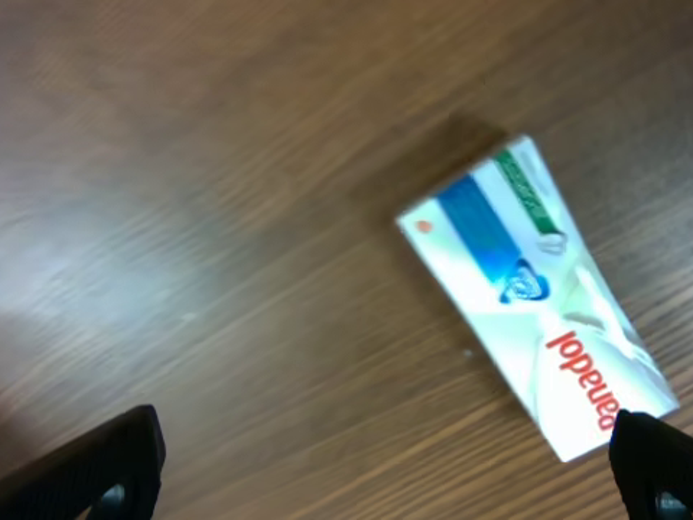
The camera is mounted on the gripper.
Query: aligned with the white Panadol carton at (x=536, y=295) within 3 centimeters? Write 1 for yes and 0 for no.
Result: 0
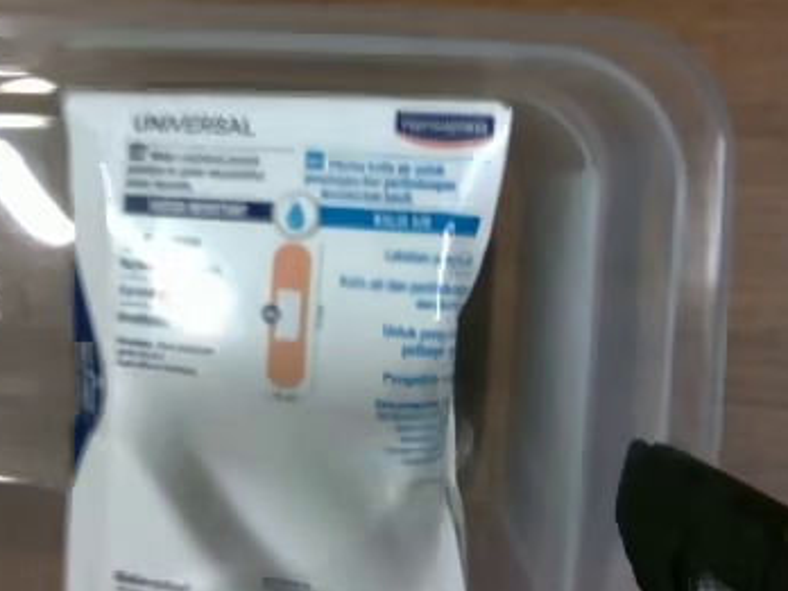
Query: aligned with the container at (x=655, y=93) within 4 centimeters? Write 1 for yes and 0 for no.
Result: 0
